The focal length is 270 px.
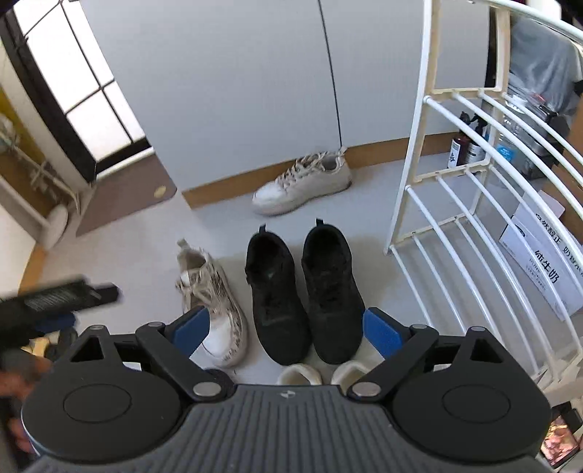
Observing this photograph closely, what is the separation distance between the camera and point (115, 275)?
74.2 centimetres

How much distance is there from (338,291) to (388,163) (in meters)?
0.502

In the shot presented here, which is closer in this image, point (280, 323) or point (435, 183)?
point (280, 323)

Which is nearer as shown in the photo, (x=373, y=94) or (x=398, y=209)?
(x=398, y=209)

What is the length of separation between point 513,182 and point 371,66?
578 mm

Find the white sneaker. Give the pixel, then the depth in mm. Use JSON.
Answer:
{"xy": [211, 298], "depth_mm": 523}

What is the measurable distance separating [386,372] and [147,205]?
1034 mm

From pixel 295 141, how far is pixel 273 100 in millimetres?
132

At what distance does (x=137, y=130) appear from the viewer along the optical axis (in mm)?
1040

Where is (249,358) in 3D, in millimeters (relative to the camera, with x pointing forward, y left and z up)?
(518, 81, -229)

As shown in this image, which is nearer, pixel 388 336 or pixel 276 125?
pixel 388 336

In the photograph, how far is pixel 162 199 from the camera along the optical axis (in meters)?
0.911

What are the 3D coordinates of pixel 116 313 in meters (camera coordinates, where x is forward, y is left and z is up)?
(0.653, 0.500, -0.196)

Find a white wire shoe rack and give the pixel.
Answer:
[455, 218]

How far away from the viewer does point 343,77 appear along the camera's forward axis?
1.770 ft

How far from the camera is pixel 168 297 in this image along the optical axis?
0.650 m

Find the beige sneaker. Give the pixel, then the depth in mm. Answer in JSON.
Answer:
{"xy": [302, 182], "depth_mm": 681}

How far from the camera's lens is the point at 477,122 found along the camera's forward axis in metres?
0.567

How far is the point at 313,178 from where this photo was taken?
67.6cm

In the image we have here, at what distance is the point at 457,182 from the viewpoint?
684 mm

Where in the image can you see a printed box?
(554, 291)
